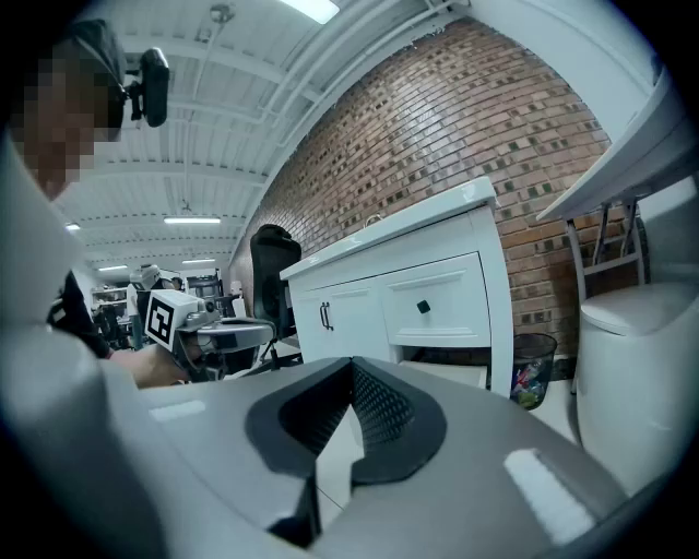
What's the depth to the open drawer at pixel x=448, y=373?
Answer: The camera is 0.377 metres from the open drawer at pixel x=448, y=373.
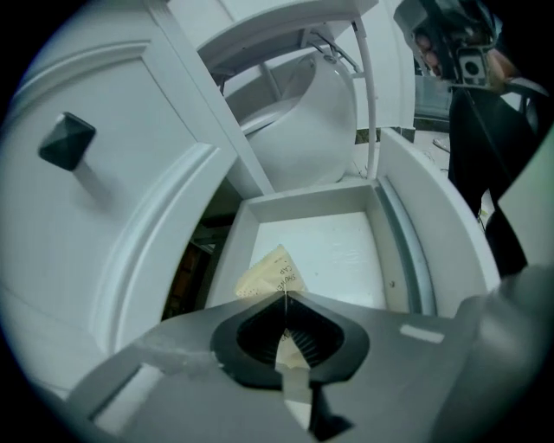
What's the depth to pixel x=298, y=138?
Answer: The camera is 0.446 metres from pixel x=298, y=138.
